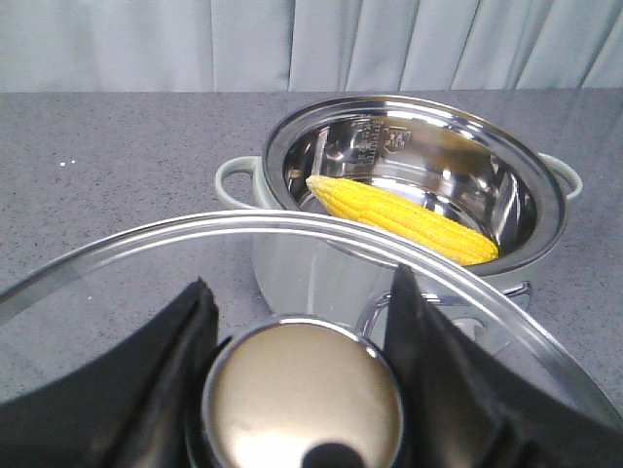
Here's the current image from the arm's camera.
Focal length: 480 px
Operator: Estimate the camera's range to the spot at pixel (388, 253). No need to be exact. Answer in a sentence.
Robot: From the viewpoint of this photo, the spot at pixel (388, 253) is 20 centimeters away.
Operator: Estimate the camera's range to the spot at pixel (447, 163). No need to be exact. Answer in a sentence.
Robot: From the viewpoint of this photo, the spot at pixel (447, 163) is 47 centimeters away.
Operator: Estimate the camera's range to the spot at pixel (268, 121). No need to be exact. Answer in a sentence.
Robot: From the viewpoint of this photo, the spot at pixel (268, 121) is 69 centimeters away.
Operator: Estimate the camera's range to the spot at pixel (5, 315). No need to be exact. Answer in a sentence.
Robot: From the viewpoint of this photo, the spot at pixel (5, 315) is 15 centimeters away.
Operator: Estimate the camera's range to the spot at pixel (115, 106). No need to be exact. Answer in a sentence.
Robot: From the viewpoint of this photo, the spot at pixel (115, 106) is 68 centimeters away.
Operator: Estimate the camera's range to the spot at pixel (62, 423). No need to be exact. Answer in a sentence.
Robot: From the viewpoint of this photo, the spot at pixel (62, 423) is 6 centimeters away.
